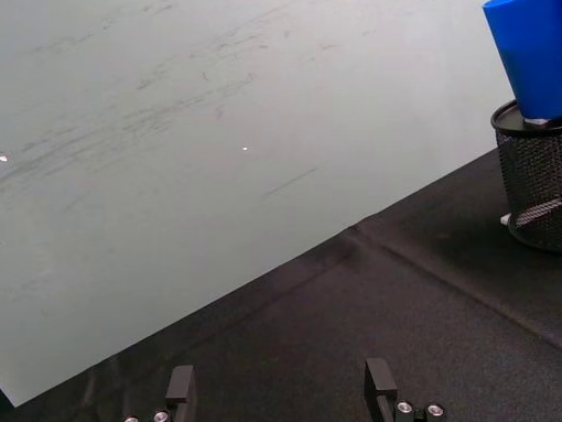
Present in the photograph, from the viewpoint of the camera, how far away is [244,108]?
0.693m

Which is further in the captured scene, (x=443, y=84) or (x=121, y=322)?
(x=443, y=84)

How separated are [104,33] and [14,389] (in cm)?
58.3

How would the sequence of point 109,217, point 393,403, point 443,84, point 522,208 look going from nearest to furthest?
point 393,403
point 522,208
point 109,217
point 443,84

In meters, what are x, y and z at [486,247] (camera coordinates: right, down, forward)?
(0.170, 0.030, 0.366)

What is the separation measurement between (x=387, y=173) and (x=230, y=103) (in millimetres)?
336

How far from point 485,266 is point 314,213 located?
0.468m

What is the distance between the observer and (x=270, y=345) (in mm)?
355

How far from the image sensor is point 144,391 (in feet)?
1.173

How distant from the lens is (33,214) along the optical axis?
62.4cm

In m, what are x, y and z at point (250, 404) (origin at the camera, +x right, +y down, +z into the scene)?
(-0.022, 0.138, 0.308)

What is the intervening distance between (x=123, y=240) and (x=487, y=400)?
57.3 cm

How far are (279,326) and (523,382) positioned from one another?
0.601 feet

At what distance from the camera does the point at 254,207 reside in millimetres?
753

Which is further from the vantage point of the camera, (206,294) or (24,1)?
(206,294)

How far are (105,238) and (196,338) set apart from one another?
1.152 ft

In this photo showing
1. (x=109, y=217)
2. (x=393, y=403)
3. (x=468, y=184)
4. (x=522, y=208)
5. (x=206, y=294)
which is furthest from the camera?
(x=206, y=294)

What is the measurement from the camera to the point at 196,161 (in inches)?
27.20

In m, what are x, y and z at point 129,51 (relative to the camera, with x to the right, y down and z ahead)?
(-0.216, -0.228, 0.606)

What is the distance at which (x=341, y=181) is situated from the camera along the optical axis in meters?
0.802

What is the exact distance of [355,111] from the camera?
0.770m

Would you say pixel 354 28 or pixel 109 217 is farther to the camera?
pixel 354 28

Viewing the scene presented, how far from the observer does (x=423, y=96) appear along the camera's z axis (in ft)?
2.671
